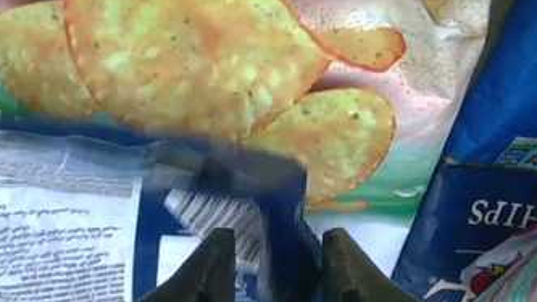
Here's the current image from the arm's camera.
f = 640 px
Is the gap between the fingertips and the blue packet at column 52, row 223 smaller than 20 centimeters? Reply YES or NO.
YES

